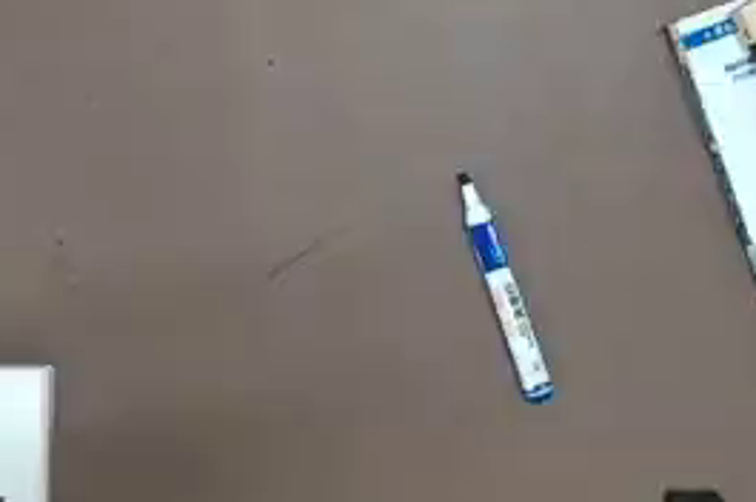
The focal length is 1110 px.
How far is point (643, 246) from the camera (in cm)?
64.2
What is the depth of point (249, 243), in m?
0.63
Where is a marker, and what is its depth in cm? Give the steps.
Location: (483, 238)
Edge pixels: (462, 172), (542, 401)
Size in pixels = √((542 − 462)² + (401 − 172)²) = 243 px
Real size ≈ 13.7 cm
Depth = focal length × real size ÷ size in pixels = 1110 × 13.7 ÷ 243 = 62.6 cm
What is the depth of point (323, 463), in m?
0.62
